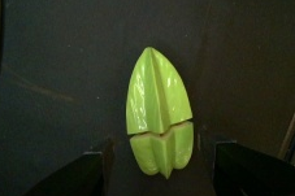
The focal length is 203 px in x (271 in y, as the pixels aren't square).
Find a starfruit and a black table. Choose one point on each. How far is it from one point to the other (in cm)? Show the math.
Starfruit: at (159, 113), depth ≈ 15.7 cm
Black table: at (230, 35), depth ≈ 17.8 cm
Difference in the image plane ≈ 8.3 cm
Depth difference = 17.8 − 15.7 = 2.1 cm
Distance = √(difference in the image plane² + depth difference²) = √(8.3² + 2.1²) = 8.6 cm
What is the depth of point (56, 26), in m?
0.173
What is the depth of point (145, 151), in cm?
16.7
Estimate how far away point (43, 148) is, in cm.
19.0
